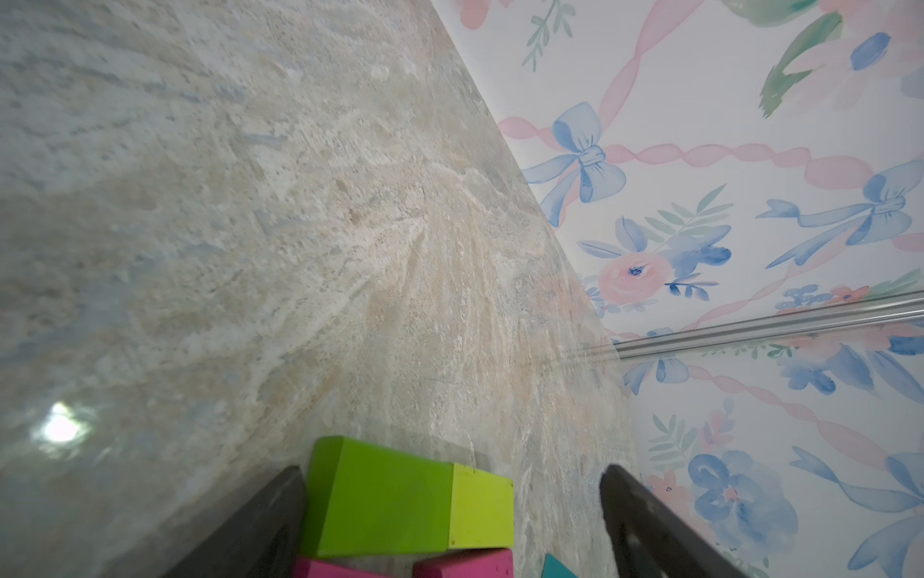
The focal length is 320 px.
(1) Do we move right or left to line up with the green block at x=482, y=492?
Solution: right
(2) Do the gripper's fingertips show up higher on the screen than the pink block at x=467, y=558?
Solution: yes
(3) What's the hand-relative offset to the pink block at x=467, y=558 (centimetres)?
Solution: 0.5 right, 6.9 down, 1.3 forward
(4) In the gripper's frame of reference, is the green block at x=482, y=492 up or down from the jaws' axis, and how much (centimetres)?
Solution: 6.0 down
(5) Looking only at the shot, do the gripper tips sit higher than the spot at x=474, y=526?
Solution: yes
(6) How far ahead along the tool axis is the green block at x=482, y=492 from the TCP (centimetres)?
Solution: 3.5
